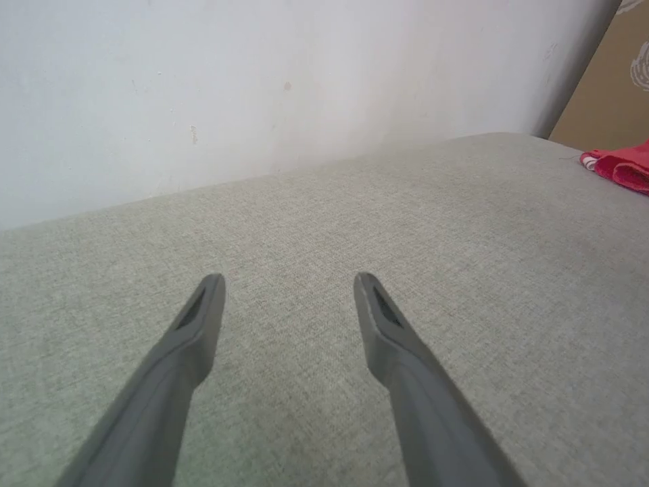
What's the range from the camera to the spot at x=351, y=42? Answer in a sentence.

It's roughly 42.8 cm from the lens.

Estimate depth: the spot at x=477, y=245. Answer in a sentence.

I'd estimate 20.7 cm.

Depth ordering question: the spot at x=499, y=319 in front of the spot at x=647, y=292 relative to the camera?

Yes.

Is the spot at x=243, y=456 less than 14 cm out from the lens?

Yes.

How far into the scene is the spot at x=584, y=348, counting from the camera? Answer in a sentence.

That's 15.3 cm.

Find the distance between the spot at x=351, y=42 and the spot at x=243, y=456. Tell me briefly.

Best guess: 46.5 cm.

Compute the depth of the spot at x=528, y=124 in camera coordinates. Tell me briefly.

Roughly 95.3 cm from the viewpoint.

